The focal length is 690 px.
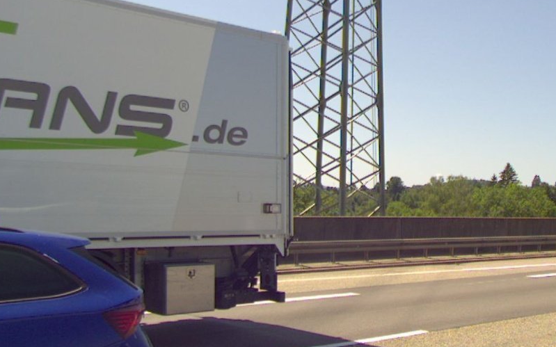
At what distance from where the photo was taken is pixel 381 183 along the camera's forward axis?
53.5 m

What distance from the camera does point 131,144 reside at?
7.39 meters

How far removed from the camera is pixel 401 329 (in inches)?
353

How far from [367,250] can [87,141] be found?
14.5 m

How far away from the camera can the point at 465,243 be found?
22783 millimetres

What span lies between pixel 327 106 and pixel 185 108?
162ft

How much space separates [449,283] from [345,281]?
2.36 meters

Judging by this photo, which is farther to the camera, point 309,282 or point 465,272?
point 465,272

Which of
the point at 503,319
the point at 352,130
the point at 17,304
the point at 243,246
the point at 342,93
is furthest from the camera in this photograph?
the point at 352,130

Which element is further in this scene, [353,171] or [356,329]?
[353,171]

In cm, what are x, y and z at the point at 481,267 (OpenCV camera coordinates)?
(590, 261, 1949)

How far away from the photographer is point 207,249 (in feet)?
28.0

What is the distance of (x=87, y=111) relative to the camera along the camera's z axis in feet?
23.4

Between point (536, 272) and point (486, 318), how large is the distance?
27.9 ft

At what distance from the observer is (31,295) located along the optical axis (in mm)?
3806

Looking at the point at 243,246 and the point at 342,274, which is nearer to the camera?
the point at 243,246

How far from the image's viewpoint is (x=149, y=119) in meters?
7.53

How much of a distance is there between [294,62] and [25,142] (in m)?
3.38

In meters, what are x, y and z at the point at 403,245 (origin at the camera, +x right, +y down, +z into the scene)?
(3.91, 2.12, 21.02)

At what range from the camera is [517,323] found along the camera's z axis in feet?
30.9

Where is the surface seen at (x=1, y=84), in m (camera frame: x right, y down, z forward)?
(-2.54, -0.78, 6.66)

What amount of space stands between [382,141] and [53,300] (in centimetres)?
5074

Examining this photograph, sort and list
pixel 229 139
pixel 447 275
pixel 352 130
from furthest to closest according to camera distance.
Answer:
pixel 352 130 → pixel 447 275 → pixel 229 139
